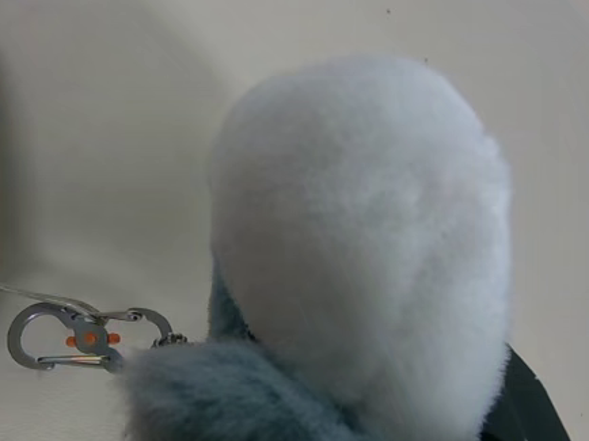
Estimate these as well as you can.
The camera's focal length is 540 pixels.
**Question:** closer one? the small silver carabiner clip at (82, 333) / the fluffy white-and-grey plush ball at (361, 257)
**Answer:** fluffy white-and-grey plush ball

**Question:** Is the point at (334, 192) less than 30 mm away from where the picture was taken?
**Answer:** nope

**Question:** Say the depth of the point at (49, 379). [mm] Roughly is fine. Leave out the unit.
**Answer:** 149

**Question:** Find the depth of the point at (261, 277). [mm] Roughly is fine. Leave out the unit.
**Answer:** 64

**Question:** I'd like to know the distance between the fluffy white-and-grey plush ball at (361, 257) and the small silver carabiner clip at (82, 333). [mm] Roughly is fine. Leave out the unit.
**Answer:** 120

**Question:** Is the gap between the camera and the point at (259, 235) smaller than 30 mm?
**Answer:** nope

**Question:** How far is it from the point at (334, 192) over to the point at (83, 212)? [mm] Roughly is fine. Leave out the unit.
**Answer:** 128

